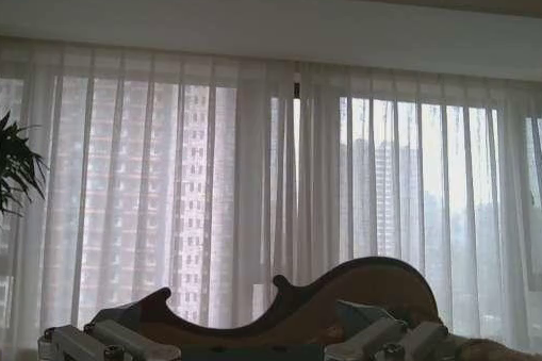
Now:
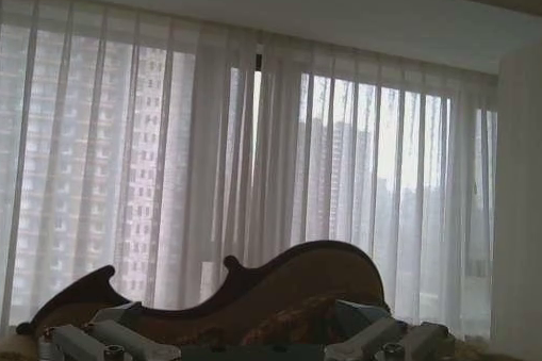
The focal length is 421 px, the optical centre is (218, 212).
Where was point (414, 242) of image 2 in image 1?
[469, 256]
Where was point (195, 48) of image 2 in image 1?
[236, 82]
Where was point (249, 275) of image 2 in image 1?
[298, 293]
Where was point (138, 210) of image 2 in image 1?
[189, 240]
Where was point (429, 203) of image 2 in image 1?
[482, 217]
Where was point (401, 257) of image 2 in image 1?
[456, 272]
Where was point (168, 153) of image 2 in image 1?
[215, 183]
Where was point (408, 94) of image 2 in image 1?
[450, 108]
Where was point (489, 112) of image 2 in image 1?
[540, 120]
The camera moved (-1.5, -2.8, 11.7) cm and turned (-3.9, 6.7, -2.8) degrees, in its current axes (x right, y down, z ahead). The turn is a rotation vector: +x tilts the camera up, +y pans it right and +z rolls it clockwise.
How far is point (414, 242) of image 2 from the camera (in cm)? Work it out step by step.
In image 1: (469, 256)
Lens distortion: small
Corrected for the turn = (469, 256) rotated by (3.9, -6.7, 2.8) degrees = (404, 236)
Shift in x = 404 − 414 = -10 px
Pixels from centre = 404 − 218 = 186 px
Depth = (focal length × move right − pixels from centre × move ahead) ÷ shift = (421 × (-1.5) − 186 × 11.7) ÷ (-10) = (-631.5 − 2176.2) ÷ (-10) = -2807.7 ÷ (-10) = 280.8 cm
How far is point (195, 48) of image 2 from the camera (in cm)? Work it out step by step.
In image 1: (236, 82)
Lens distortion: small
Corrected for the turn = (236, 82) rotated by (3.9, -6.7, 2.8) degrees = (194, 50)
Shift in y = 50 − 48 = 2 px, too small to triangulate
Depth ≈ 254.0 cm
